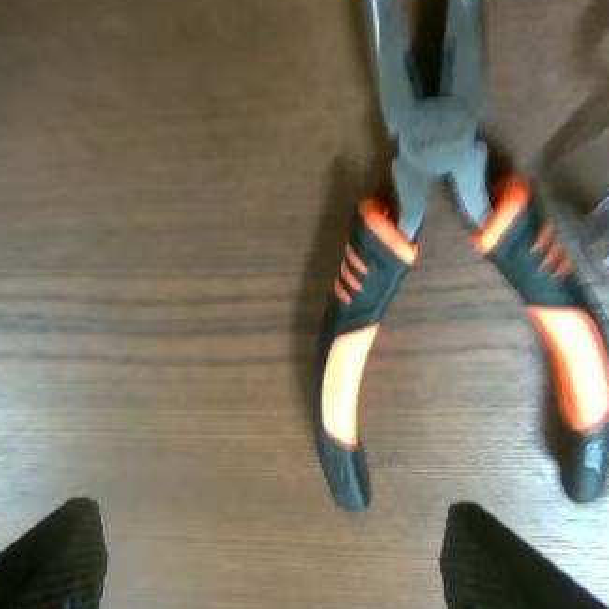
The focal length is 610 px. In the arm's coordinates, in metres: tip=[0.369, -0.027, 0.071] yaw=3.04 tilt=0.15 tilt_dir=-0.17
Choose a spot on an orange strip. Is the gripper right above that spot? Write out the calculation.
Orange strip: at (355, 343)
Going straight down, the gripper lands at: (316, 325)
Gap right in the image ≈ 0.011 m
Gap up in the image ≈ -0.002 m
Image right, in the arm's axes = (cos(yaw), sin(yaw)) = (cos(3.04), sin(3.04)) = (-0.995, 0.101)
Image up, in the arm's axes = (-sin(yaw), cos(yaw)) = (-0.101, -0.995)
Move = gap right · image right + gap up · image up = 0.011 · (-0.995, 0.101) + (-0.002) · (-0.101, -0.995) = (-0.011, 0.003) m
Target = tip + move = (0.369, -0.027) + (-0.011, 0.003) = (0.358, -0.024) m
Distance to move = √((-0.011)² + 0.003²) = 0.011 m
Lined up (within 0.02 m)? 0.011 < 0.02, so yes
